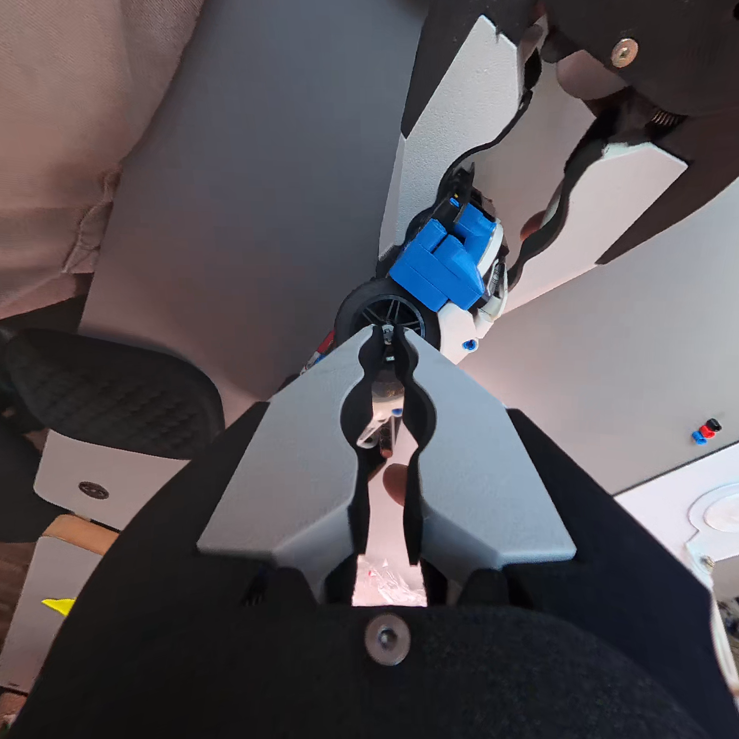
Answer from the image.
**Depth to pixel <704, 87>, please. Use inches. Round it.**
Around 4 in

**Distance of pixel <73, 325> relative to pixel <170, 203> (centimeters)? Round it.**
Around 18 cm

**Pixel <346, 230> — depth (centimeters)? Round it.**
Around 25 cm

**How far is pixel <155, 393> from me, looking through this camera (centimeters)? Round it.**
Around 34 cm

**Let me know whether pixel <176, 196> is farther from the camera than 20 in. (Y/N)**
N

